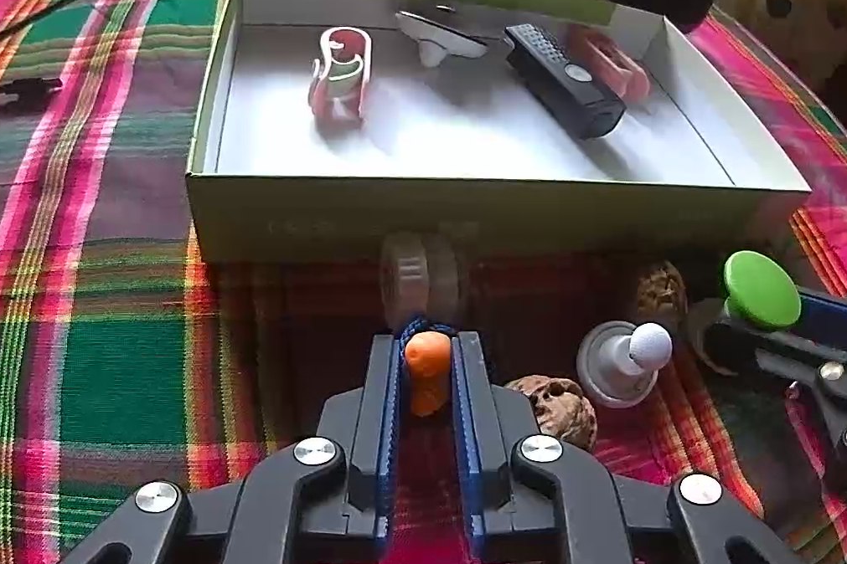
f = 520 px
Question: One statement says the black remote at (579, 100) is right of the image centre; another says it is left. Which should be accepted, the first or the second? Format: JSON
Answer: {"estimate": "the first"}

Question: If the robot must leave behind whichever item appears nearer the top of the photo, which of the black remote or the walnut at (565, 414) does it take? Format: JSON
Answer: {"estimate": "the walnut"}

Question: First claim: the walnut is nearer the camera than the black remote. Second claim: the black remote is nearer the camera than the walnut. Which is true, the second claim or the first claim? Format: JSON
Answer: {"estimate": "the first claim"}

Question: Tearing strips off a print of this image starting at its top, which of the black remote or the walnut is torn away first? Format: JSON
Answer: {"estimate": "the black remote"}

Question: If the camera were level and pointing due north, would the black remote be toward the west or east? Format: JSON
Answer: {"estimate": "east"}

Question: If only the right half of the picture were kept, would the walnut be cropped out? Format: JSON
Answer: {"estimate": "no"}

